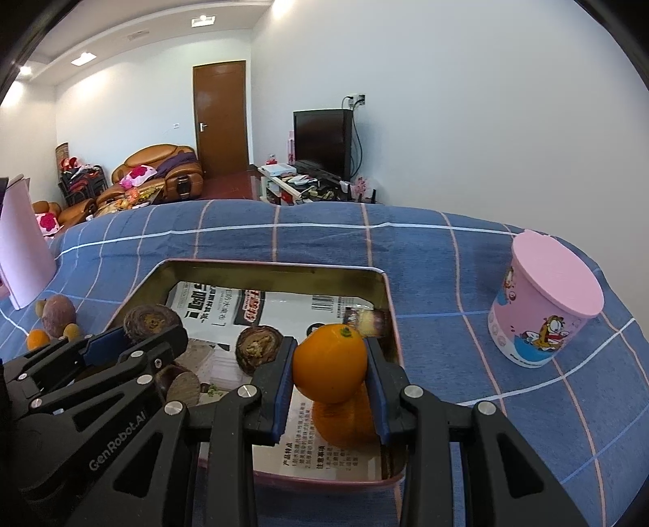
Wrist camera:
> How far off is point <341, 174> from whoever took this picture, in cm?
about 143cm
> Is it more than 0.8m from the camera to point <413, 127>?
yes
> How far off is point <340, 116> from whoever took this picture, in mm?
about 1223mm
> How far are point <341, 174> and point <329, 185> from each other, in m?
about 0.11m
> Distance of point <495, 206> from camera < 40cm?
no
